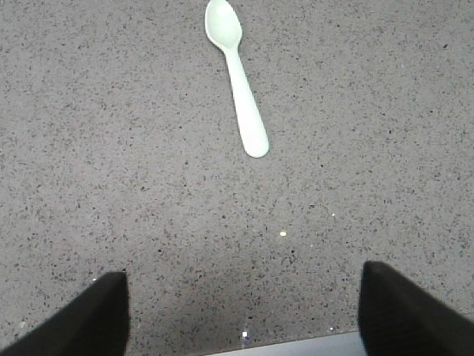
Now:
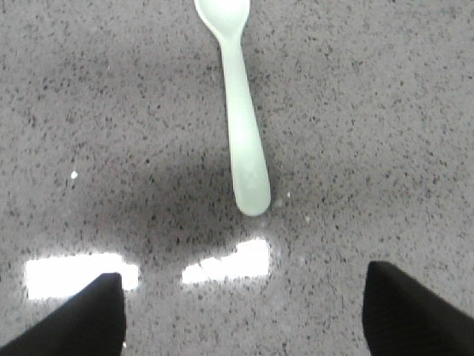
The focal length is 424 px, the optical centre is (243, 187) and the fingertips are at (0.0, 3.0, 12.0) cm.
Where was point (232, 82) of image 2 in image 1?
[235, 77]
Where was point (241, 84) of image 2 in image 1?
[241, 78]
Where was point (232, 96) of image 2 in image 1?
[235, 82]
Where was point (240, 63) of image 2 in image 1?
[239, 65]
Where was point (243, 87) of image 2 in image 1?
[242, 79]
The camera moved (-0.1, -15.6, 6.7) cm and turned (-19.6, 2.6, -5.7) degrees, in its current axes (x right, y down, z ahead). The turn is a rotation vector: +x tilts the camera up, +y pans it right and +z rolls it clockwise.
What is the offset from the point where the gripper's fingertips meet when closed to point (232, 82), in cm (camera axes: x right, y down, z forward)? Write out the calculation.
Same point in image 1: (235, 77)
Lens distortion: small
Without the rotation = (235, 77) rotated by (19.6, -2.6, 5.7) degrees = (234, -102)
Disparity in y = -102 - 82 = -184 px
Pixels from centre = -102 - 187 = -289 px
Depth = (focal length * move down - pixels from centre * move ahead) / disparity = (424 * (-15.6) - (-289) * 6.7) / (-184) = (-6614.4 - (-1936.3)) / (-184) = -4678.1 / (-184) = 25.4 cm
Right of the camera = (x - centre x) * depth / focal length = (232 - 243) * 25.4 / 424 = -0.7 cm
Down from the camera = (y - centre y) * depth / focal length = (82 - 187) * 25.4 / 424 = -6.3 cm
From the fingertips = (right, down, depth) - fingertips = (-0.7, -6.3, 25.4) - (0.0, 3.0, 12.0) = (-0.7, -9.3, 13.4) cm
Would the fingertips close on that exact spot? no
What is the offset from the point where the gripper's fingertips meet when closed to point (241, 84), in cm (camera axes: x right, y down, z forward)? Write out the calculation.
Same point in image 1: (241, 78)
Lens distortion: small
Without the rotation = (241, 78) rotated by (19.6, -2.6, 5.7) degrees = (240, -100)
Disparity in y = -100 - 84 = -184 px
Pixels from centre = -100 - 187 = -287 px
Depth = (focal length * move down - pixels from centre * move ahead) / disparity = (424 * (-15.6) - (-287) * 6.7) / (-184) = (-6614.4 - (-1922.9)) / (-184) = -4691.5 / (-184) = 25.5 cm
Right of the camera = (x - centre x) * depth / focal length = (241 - 243) * 25.5 / 424 = -0.1 cm
Down from the camera = (y - centre y) * depth / focal length = (84 - 187) * 25.5 / 424 = -6.2 cm
From the fingertips = (right, down, depth) - fingertips = (-0.1, -6.2, 25.5) - (0.0, 3.0, 12.0) = (-0.1, -9.2, 13.5) cm
Would the fingertips close on that exact spot? no
